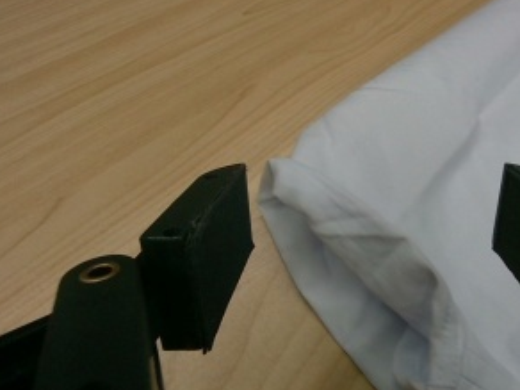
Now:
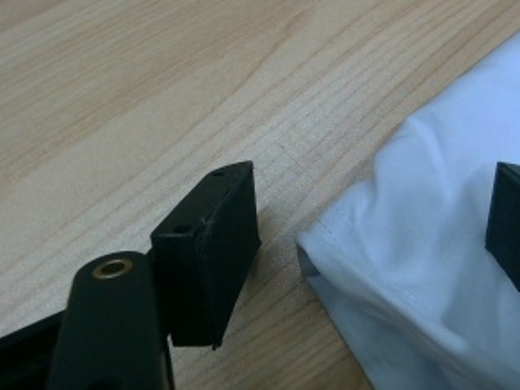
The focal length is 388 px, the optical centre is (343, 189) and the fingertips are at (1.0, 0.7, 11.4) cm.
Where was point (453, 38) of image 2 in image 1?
[342, 93]
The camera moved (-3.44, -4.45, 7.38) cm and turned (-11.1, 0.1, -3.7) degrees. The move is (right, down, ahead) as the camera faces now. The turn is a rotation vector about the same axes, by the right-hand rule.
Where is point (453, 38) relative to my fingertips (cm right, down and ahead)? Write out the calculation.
Same point in image 1: (342, 93)
Lens distortion: small
With the camera's turn undone = (342, 93) rotated by (11.1, -0.1, 3.7) degrees = (350, 8)
Disparity in x = 350 - 453 = -103 px
Pixels from centre = 350 - 343 = 7 px
Depth = (focal length · move right - pixels from centre · move ahead) / disparity = (388 · (-3.44) - 7 · 7.38) / (-103) = (-1334.72 - 51.66) / (-103) = -1386.38 / (-103) = 13.5 cm
Right of the camera = (x - centre x) · depth / focal length = (453 - 343) · 13.5 / 388 = 3.8 cm
Down from the camera = (y - centre y) · depth / focal length = (38 - 189) · 13.5 / 388 = -5.3 cm
From the fingertips = (right, down, depth) - fingertips = (3.8, -5.3, 13.5) - (1.0, 0.7, 11.4) = (2.8, -6.0, 2.1) cm
Between the fingers? no
